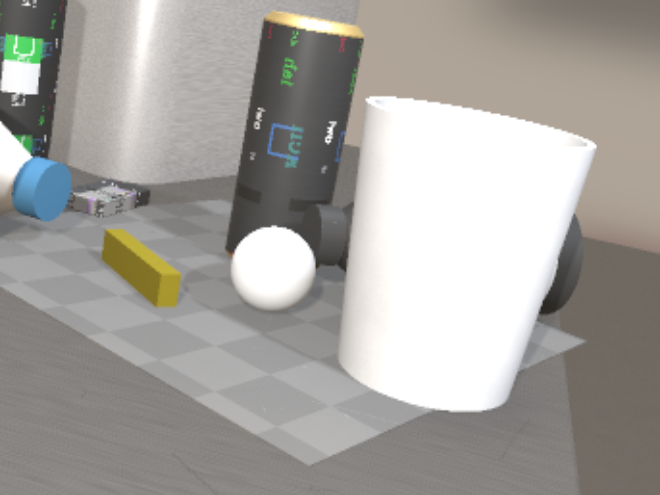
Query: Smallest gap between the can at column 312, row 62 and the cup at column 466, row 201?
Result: about 6.6 cm
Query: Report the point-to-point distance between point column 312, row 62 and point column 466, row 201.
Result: about 15.3 cm
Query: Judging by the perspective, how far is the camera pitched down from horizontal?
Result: about 15°
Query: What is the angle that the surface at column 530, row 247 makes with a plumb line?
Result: about 5°
